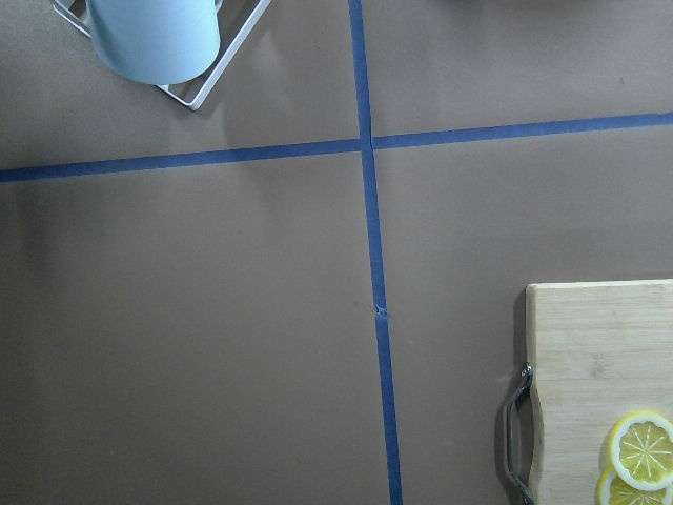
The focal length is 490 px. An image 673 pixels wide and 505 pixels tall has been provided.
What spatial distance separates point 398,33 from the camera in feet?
1.27

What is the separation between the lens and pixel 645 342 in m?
0.38

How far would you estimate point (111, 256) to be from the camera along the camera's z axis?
0.39 metres

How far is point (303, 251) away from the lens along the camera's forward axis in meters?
0.39

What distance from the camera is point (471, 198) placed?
1.284 ft

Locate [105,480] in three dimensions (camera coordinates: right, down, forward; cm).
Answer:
(-19.0, 18.5, 40.1)

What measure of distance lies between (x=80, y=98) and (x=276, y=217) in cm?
18.3

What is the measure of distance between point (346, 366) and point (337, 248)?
9.6 cm

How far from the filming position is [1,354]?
15.64 inches

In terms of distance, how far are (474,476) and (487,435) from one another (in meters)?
0.04

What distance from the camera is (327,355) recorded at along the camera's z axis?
1.300ft

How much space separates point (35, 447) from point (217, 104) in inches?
12.49

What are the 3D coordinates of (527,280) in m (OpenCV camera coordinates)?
(0.153, 0.020, 0.393)

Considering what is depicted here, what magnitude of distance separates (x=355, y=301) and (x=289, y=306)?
5.4 centimetres

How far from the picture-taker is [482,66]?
15.27 inches

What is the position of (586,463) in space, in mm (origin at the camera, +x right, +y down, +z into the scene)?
(196, 164, 384)

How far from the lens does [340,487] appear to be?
0.40m

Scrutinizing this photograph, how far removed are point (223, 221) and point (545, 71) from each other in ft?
0.93
